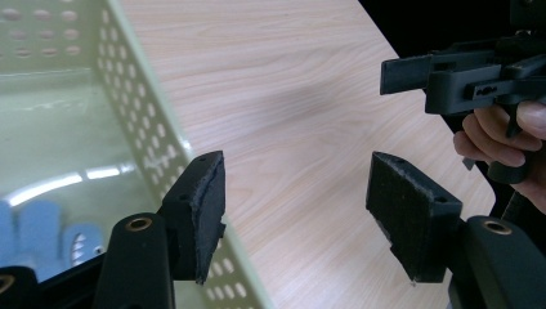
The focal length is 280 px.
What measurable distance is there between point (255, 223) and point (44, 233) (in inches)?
5.92

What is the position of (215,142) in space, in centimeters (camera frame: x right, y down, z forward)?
(-5.5, -1.2, 26.9)

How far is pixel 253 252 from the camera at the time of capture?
24.1 centimetres

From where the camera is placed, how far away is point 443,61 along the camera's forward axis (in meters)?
0.207

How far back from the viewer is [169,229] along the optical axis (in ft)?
0.231

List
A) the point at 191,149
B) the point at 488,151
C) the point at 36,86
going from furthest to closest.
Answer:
1. the point at 488,151
2. the point at 36,86
3. the point at 191,149

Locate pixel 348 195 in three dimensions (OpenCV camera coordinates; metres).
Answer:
(0.087, 0.047, 0.326)

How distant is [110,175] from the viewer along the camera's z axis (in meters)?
0.209

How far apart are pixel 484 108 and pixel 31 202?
32.8cm

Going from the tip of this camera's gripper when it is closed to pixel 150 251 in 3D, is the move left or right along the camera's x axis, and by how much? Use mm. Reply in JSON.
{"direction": "left", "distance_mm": 35}

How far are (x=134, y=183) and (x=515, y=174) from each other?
314 mm

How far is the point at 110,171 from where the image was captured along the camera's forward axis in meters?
0.210

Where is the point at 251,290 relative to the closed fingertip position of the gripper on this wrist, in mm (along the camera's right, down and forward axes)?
(-21, 65, 34)

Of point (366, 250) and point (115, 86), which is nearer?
point (115, 86)

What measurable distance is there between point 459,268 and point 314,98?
31.9 cm

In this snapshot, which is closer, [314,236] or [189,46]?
[314,236]

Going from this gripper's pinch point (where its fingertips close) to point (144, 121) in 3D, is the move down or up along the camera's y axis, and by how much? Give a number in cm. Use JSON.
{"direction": "up", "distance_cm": 3.0}

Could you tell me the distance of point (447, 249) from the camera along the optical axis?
0.230 ft

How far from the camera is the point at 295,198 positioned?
0.287 metres

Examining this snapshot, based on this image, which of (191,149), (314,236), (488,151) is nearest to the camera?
(191,149)

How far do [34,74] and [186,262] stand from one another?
22.8 centimetres

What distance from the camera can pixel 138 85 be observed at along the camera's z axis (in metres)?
0.180

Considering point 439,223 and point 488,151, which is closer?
point 439,223

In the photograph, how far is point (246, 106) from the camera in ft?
1.003

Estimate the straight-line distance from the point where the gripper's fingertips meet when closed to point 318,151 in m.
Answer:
0.223

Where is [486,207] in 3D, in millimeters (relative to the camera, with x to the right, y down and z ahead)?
(364, 91, 474)

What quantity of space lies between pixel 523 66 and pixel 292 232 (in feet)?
0.681
